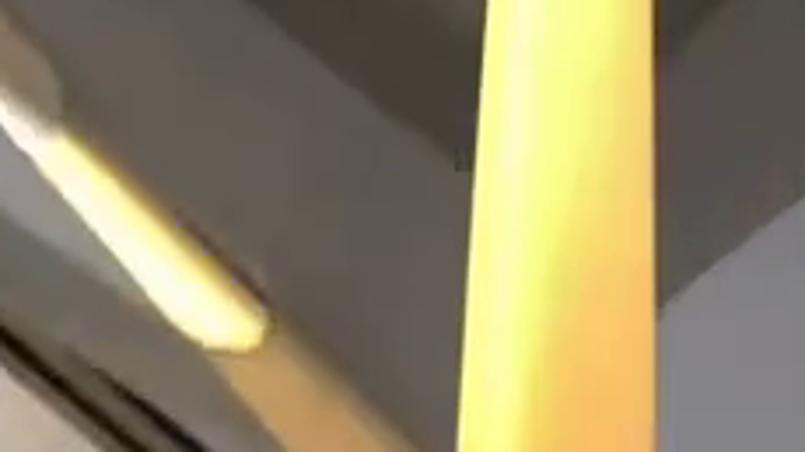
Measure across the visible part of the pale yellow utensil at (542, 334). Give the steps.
True span ~ 1.7 cm
Edges: (463, 334), (656, 334)
Span in pixels = 656 - 463 = 193 px
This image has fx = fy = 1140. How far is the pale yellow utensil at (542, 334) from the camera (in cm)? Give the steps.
Distance = focal length * true span / span in pixels = 1140 * 1.7 / 193 = 10.0 cm
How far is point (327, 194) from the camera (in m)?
0.23
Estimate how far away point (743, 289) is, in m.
0.23
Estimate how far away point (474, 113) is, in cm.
20.7
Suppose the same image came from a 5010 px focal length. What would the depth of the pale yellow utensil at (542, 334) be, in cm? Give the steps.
Distance = focal length * true span / span in pixels = 5010 * 1.7 / 193 = 44.1 cm
